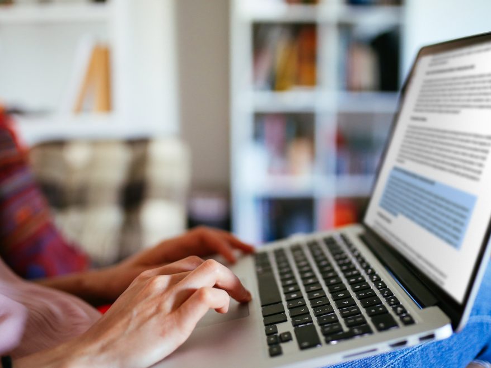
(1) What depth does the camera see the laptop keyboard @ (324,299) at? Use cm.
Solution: 45.3 cm.
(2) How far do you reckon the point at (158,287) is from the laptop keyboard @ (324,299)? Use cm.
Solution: 12.9 cm.
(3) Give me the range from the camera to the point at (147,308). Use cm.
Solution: 39.7 cm.
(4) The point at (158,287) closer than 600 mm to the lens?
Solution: Yep.
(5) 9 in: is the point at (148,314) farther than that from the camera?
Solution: Yep.
